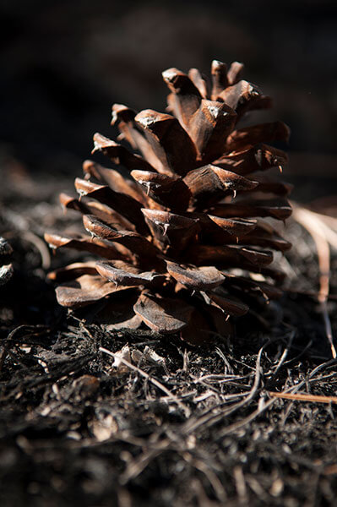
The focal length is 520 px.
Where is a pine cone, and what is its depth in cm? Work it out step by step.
Position in the image: (180, 210)
Edges: (129, 327), (241, 63)
Span in the image = √((241 - 129)² + (327 - 63)²) = 287 px
Real span ≈ 10.1 cm
Depth = focal length × real span / span in the image = 520 × 10.1 / 287 = 18.3 cm
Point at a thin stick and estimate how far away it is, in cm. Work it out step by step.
Position in the image: (149, 378)
Edges: (100, 346), (190, 411)
Span in the image = √((190 - 100)² + (411 - 346)²) = 111 px
Real span ≈ 3.2 cm
Depth = focal length × real span / span in the image = 520 × 3.2 / 111 = 15.0 cm
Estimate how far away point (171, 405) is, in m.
0.155
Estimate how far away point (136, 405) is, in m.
0.150
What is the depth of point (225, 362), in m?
0.172
